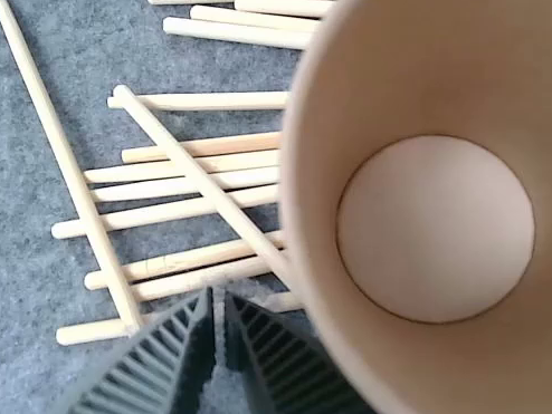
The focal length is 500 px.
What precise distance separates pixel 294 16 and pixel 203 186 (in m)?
0.07

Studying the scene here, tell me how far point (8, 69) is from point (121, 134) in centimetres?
5.1

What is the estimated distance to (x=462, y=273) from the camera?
0.471ft

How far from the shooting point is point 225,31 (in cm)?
17.5

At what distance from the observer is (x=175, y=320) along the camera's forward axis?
115 millimetres

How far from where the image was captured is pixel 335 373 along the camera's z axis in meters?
0.10

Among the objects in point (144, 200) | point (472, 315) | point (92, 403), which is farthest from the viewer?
point (144, 200)

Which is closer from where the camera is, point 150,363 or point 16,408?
point 150,363

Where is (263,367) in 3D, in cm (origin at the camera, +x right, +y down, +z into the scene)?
(-0.3, 3.2, 9.9)

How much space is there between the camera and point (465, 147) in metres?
0.15

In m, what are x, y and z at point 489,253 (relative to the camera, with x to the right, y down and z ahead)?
(0.060, 0.013, 0.143)

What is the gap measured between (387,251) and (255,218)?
0.04 m

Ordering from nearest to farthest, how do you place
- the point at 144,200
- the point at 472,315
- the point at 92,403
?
1. the point at 92,403
2. the point at 472,315
3. the point at 144,200

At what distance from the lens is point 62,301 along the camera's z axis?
0.510 ft

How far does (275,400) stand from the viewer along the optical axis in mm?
90

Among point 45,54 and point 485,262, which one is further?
point 45,54

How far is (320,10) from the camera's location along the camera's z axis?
17.5cm

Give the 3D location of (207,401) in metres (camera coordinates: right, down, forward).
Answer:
(-0.020, 0.057, 0.145)

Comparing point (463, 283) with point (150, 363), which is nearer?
point (150, 363)

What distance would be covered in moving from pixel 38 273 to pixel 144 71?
7.7 centimetres

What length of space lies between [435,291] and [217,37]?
11.1cm

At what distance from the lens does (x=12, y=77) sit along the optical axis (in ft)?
0.59

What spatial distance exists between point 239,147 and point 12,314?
89 millimetres
